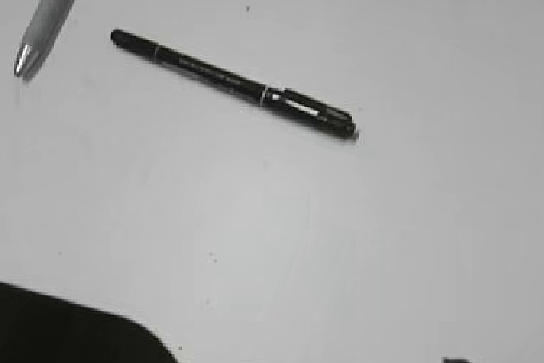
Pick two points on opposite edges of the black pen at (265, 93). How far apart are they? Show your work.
Physical size ~ 13.9 cm
Endpoints: (112, 33), (357, 130)
Size in the image = sqrt((357 - 112)**2 + (130 - 33)**2) = 264 px
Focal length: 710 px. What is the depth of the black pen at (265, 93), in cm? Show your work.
Distance from the camera = focal length * physical size / size in the image = 710 * 13.9 / 264 = 37.4 cm
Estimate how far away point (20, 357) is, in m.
1.04
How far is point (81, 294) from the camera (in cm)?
34.4
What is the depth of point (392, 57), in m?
0.37
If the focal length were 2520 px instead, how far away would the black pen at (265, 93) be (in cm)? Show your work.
Distance from the camera = focal length * physical size / size in the image = 2520 * 13.9 / 264 = 132.7 cm
